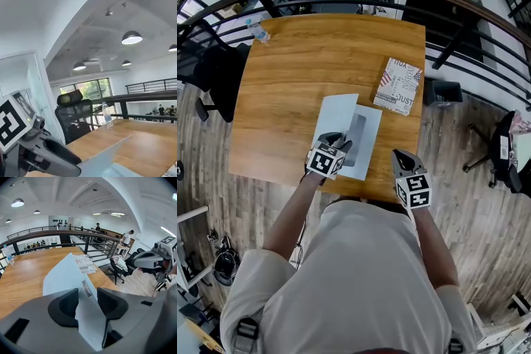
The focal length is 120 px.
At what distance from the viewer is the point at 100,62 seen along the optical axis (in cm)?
580.9

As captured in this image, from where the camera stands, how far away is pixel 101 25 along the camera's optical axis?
4656 mm

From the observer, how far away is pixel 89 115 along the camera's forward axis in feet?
5.220

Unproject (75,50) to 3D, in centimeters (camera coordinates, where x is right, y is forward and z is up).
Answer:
(-64.4, 624.7, 184.5)

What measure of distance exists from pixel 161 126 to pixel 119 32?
17.041 ft

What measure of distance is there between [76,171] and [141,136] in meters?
0.595

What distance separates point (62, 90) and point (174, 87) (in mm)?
6058

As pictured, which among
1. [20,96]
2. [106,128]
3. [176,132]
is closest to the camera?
[20,96]

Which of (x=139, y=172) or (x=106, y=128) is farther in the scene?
(x=106, y=128)

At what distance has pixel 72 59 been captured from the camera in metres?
6.253

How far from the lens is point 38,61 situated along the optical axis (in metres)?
2.924

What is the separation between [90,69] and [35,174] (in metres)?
6.274

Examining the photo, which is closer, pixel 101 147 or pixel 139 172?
pixel 139 172

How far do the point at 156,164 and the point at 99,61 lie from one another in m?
5.700

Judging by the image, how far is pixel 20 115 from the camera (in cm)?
18.2

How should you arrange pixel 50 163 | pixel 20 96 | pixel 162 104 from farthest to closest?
pixel 162 104, pixel 20 96, pixel 50 163

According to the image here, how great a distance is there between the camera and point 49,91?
2961 millimetres

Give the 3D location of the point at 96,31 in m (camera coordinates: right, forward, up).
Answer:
(0.223, 4.994, 2.299)

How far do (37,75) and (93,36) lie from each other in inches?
128.82

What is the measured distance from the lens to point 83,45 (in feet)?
19.255

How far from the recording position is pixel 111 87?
7681 mm

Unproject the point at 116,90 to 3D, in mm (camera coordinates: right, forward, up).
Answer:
(1802, 7744, -111)

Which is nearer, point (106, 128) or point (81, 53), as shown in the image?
point (106, 128)
